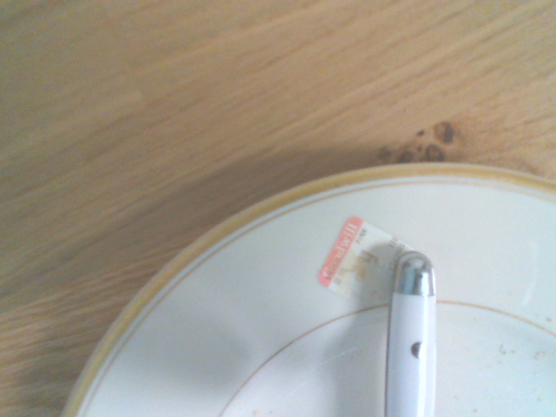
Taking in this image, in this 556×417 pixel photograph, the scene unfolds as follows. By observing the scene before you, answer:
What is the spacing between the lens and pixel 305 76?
19.8 centimetres

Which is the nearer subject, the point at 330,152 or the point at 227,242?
the point at 227,242

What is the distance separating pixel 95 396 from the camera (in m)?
0.171

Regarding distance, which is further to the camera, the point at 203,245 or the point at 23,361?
the point at 23,361

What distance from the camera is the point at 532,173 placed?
199mm

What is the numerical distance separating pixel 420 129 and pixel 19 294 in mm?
161

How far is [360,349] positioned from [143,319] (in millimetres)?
73

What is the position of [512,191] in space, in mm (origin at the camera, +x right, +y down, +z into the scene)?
(76, -4, 173)

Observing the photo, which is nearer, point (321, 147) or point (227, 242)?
point (227, 242)

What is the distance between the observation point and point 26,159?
0.641ft

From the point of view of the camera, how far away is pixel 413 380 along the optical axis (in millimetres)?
171

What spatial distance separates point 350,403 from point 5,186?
0.481 feet

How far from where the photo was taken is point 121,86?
0.196m

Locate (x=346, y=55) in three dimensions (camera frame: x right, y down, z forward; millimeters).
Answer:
(25, -56, 198)

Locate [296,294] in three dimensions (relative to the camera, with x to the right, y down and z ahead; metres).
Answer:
(0.006, 0.030, 0.175)

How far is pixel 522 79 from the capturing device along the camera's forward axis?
0.652 ft

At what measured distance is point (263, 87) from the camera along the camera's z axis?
197mm

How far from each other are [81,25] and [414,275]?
149mm

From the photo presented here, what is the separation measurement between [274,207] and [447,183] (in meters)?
0.057

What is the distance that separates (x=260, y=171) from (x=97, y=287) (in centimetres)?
7.4

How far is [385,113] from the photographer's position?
198mm
